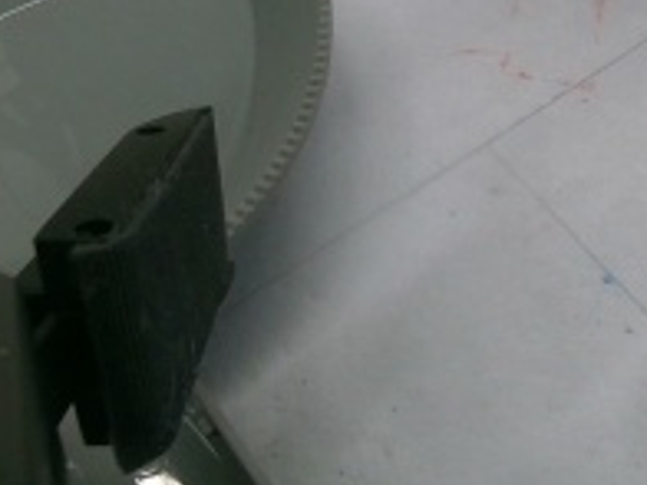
In camera coordinates, the spot at pixel (222, 113) has a depth of 17 cm.
The table at (483, 390) has a depth from the camera of 14 cm.
Relative to the camera, the spot at pixel (361, 255) sits at a depth of 16 cm.
The table at (483, 390) and the spot at pixel (377, 245) are 4 cm apart.
